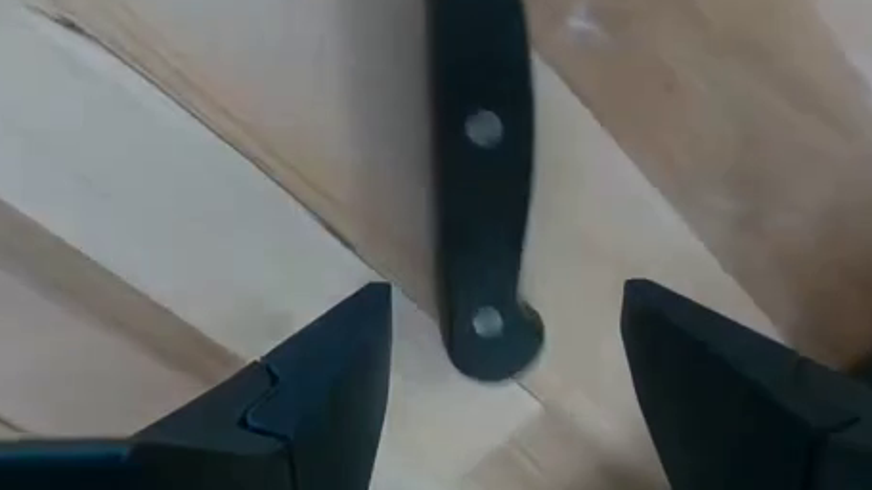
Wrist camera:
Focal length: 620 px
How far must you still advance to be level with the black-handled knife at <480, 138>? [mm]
14 mm
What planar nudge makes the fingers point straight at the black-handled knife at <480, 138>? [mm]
7 mm left, then 26 mm up
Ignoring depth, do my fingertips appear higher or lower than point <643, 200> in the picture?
lower
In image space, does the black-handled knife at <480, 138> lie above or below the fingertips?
above
